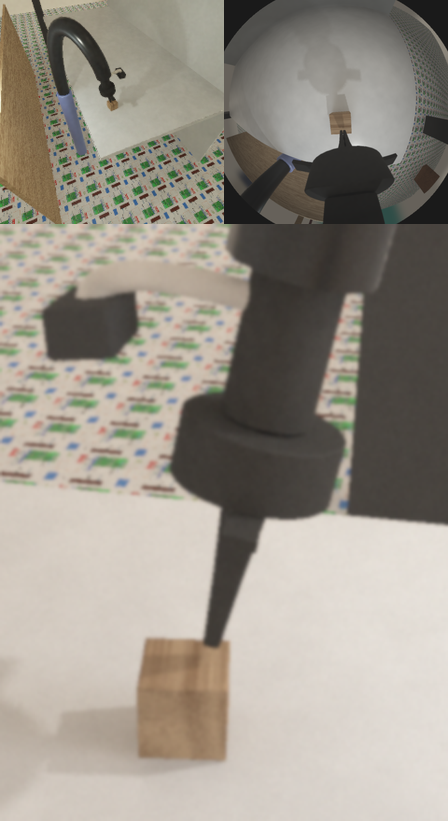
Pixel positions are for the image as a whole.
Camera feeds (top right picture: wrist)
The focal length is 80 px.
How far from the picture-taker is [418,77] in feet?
2.29

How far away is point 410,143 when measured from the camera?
0.82 m

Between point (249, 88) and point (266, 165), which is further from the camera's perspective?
point (266, 165)

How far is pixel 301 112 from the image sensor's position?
22.0cm

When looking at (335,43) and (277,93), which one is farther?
(277,93)

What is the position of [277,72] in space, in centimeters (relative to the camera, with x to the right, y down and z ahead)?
(-22.5, -15.1, 21.9)

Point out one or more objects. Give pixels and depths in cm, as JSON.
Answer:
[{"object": "block", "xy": [340, 122], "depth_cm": 16.5}]

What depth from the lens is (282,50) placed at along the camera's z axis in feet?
0.68

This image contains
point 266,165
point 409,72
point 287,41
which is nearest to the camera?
point 409,72

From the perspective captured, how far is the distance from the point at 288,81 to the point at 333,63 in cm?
15.7

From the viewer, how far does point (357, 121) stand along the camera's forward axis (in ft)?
0.67

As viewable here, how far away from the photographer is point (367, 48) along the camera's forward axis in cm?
18.0

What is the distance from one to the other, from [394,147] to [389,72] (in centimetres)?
24.5

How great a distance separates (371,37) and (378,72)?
5.84 inches

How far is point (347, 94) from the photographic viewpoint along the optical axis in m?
0.20

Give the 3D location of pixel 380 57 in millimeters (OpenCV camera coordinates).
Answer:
(141, -171, 178)

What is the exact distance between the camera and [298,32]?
0.634 feet

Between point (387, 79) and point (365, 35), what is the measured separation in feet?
0.61
